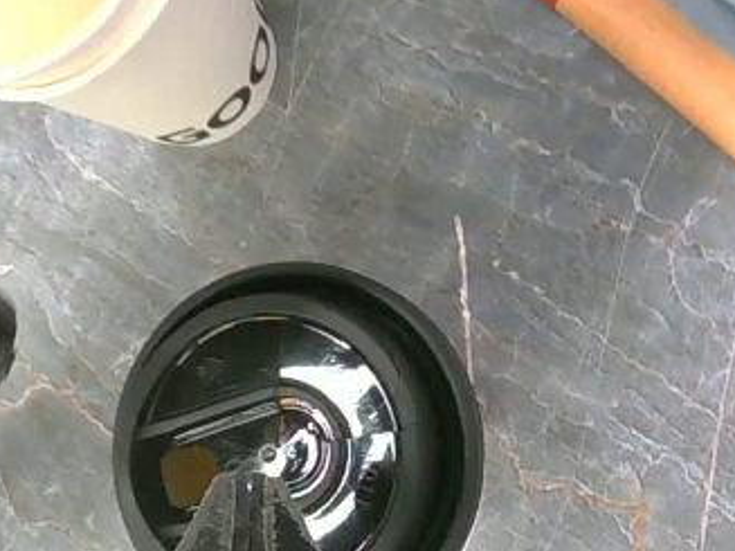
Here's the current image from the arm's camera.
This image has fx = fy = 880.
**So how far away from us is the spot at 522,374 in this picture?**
Depth: 12.0 in.

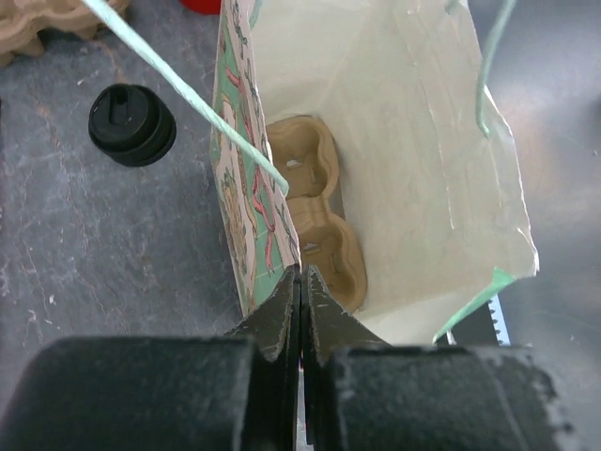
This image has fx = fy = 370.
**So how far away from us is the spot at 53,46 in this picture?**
Depth: 18.5 in.

